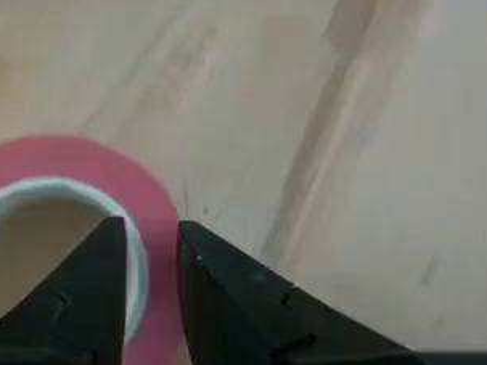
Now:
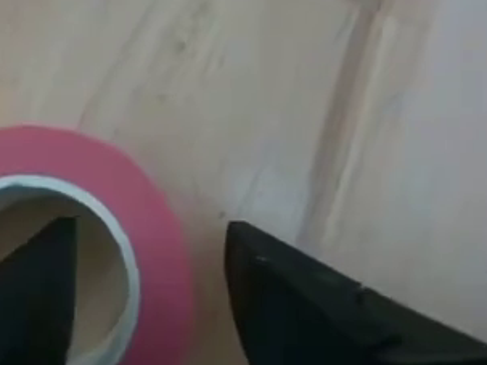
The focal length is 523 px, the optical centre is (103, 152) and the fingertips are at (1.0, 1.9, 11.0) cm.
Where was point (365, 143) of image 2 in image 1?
[332, 165]
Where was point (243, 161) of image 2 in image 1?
[227, 170]
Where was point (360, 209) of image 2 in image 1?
[323, 220]
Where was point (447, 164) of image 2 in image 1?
[398, 190]
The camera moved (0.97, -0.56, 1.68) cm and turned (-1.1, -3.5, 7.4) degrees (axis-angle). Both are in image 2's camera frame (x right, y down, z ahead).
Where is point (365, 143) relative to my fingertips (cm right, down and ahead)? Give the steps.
Same point in image 1: (332, 165)
Lens distortion: small
With the camera's turn undone = (332, 165) rotated by (1.1, 3.5, -7.4) degrees = (370, 123)
Parallax in y = 123 - 143 = -20 px
Pixels from centre = 123 - 152 = -29 px
Depth = (focal length * move down - pixels from centre * move ahead) / parallax = (523 * (-0.56) - (-29) * 1.68) / (-20) = (-292.88 - (-48.72)) / (-20) = -244.16 / (-20) = 12.2 cm
Right of the camera = (x - centre x) * depth / focal length = (365 - 103) * 12.2 / 523 = 6.1 cm
Down from the camera = (y - centre y) * depth / focal length = (143 - 152) * 12.2 / 523 = -0.2 cm
From the fingertips = (right, down, depth) - fingertips = (6.1, -0.2, 12.2) - (1.0, 1.9, 11.0) = (5.1, -2.1, 1.2) cm
Would the fingertips close on that exact spot? no
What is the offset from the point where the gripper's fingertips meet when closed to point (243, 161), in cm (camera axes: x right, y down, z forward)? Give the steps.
Same point in image 1: (227, 170)
Lens distortion: small
With the camera's turn undone = (227, 170) rotated by (1.1, 3.5, -7.4) degrees = (262, 142)
Parallax in x = 262 - 243 = 19 px
Pixels from centre = 262 - 103 = 159 px
Depth = (focal length * move right - pixels from centre * move ahead) / parallax = (523 * 0.97 - 159 * 1.68) / 19 = (507.31 - 267.12) / 19 = 240.19 / 19 = 12.6 cm
Right of the camera = (x - centre x) * depth / focal length = (243 - 103) * 12.6 / 523 = 3.4 cm
Down from the camera = (y - centre y) * depth / focal length = (161 - 152) * 12.6 / 523 = 0.2 cm
From the fingertips = (right, down, depth) - fingertips = (3.4, 0.2, 12.6) - (1.0, 1.9, 11.0) = (2.4, -1.7, 1.6) cm
Would the fingertips close on that exact spot? no
